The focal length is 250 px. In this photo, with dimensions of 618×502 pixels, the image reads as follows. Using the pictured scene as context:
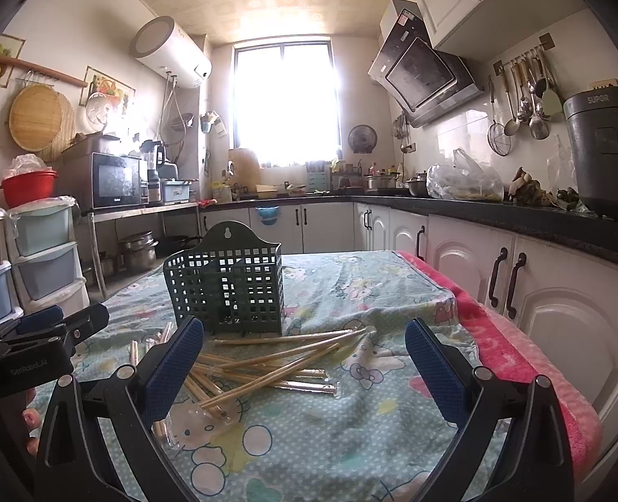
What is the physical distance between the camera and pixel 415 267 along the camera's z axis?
60.8 centimetres

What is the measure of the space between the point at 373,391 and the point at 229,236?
1.015 ft

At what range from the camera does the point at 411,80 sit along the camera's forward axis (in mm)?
1258

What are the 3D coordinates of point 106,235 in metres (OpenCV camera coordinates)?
(-1.261, -0.096, 1.179)

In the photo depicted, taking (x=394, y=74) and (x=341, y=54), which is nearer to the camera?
(x=394, y=74)

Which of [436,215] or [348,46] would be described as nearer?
[436,215]

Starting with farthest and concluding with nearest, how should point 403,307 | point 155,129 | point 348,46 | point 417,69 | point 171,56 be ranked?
1. point 348,46
2. point 155,129
3. point 171,56
4. point 417,69
5. point 403,307

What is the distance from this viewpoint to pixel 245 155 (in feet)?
7.705

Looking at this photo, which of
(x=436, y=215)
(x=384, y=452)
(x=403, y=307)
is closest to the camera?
(x=384, y=452)

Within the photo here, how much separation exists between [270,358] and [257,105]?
2725 millimetres

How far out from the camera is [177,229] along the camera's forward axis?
6.268 ft

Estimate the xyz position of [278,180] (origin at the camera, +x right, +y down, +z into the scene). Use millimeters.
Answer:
(-303, -694, 2402)

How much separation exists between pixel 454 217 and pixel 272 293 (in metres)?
0.503

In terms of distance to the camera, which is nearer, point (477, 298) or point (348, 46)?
point (477, 298)

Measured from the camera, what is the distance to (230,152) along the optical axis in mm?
2322

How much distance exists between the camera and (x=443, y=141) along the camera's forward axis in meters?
1.388

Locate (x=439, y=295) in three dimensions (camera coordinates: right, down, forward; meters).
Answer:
(0.243, 0.083, 0.416)

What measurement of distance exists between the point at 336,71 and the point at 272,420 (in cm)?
291.9

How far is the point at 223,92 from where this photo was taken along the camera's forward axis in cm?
219.6

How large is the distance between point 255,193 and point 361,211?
112.8cm

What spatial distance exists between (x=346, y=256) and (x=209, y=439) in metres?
0.648

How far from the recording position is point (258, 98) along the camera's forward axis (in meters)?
2.326

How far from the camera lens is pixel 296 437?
0.164m
